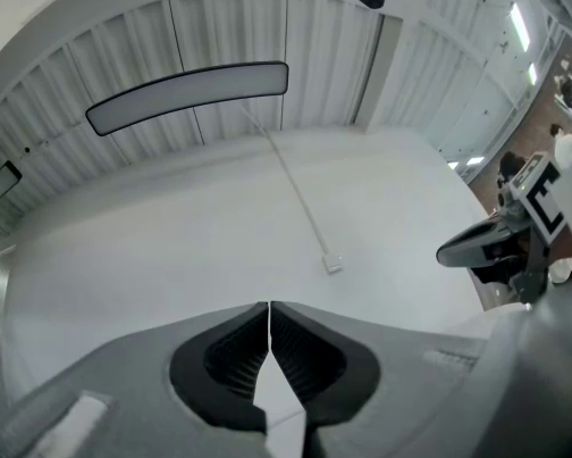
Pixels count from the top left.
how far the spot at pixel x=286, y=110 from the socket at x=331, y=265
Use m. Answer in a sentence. From the spot at pixel x=286, y=110 to the socket at x=331, y=265 it is 1.331 metres.
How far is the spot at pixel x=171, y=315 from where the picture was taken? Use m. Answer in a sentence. The estimated depth of the spot at pixel x=171, y=315 from the camera is 0.682 metres.
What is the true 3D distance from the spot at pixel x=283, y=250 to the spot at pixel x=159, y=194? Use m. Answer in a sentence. The actual distance between the spot at pixel x=283, y=250 and the spot at pixel x=159, y=194 is close to 0.955 metres.
